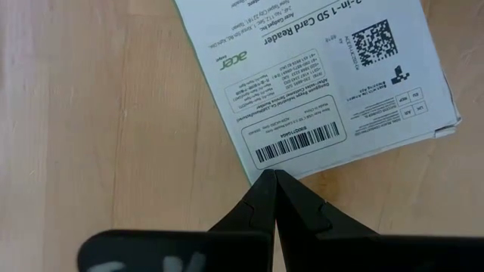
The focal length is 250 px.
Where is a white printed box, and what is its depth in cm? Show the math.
Pixel: (332, 83)
Opposite edges: (213, 96), (429, 32)
Size in the image = √((429 − 213)² + (96 − 32)²) = 225 px
Real size ≈ 8.4 cm
Distance = focal length × real size ÷ size in the image = 250 × 8.4 ÷ 225 = 9.3 cm
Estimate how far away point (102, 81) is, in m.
0.128
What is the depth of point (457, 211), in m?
0.105
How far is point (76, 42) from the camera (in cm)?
12.8
